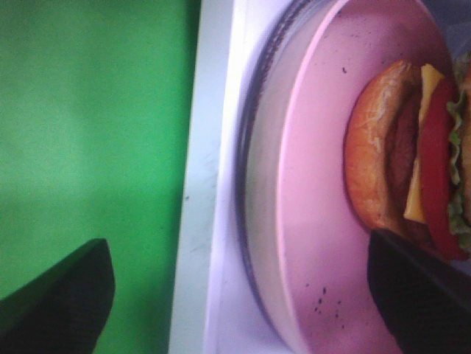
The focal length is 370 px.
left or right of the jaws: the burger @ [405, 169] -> right
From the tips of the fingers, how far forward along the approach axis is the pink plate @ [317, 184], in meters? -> 0.074
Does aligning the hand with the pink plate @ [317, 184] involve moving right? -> yes
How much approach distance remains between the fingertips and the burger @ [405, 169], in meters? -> 0.068
